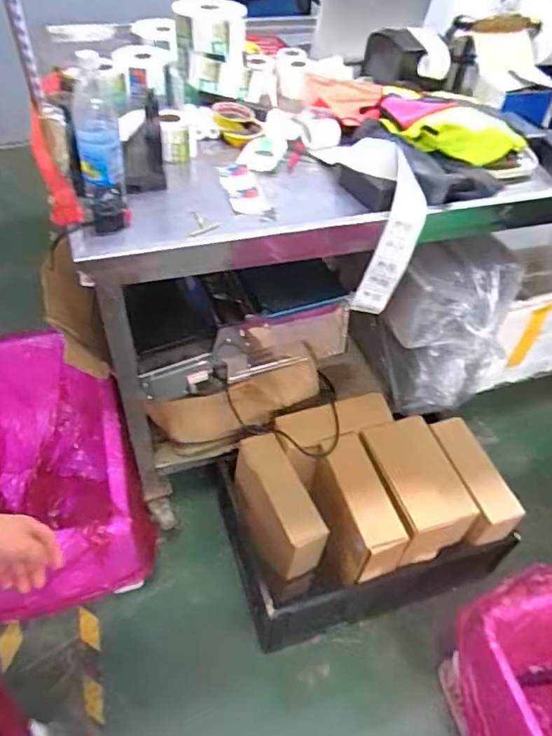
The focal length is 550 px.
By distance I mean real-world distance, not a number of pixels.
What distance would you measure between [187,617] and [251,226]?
892mm

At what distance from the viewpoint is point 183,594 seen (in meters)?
1.271

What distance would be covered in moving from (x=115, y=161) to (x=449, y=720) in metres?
1.252

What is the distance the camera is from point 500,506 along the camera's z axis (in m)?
1.146

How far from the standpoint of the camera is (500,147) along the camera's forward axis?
1040mm

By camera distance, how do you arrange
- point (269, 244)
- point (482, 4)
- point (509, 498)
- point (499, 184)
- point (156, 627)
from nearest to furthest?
point (269, 244)
point (499, 184)
point (509, 498)
point (156, 627)
point (482, 4)

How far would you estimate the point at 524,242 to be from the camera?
1.763 m

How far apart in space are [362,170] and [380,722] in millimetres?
1123

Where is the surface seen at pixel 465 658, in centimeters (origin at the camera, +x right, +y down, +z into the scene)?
(36.3, 55.7, 105.5)

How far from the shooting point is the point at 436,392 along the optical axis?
4.258 feet

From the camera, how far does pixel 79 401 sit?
1.515m

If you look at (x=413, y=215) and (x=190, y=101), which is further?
(x=190, y=101)

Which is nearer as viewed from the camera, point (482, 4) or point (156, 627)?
point (156, 627)

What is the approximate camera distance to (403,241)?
0.969 m

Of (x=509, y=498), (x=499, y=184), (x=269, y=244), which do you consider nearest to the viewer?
(x=269, y=244)

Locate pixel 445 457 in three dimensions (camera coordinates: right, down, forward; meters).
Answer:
(0.375, 0.197, 1.215)

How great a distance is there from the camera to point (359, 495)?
1106 mm

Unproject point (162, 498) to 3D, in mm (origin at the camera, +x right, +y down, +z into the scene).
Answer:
(-273, 312, 1318)

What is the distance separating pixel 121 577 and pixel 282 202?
2.731 ft

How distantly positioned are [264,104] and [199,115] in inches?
6.80

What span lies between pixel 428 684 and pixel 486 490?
0.443 m

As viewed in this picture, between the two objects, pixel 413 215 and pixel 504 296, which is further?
pixel 504 296

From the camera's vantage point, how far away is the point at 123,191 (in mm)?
926
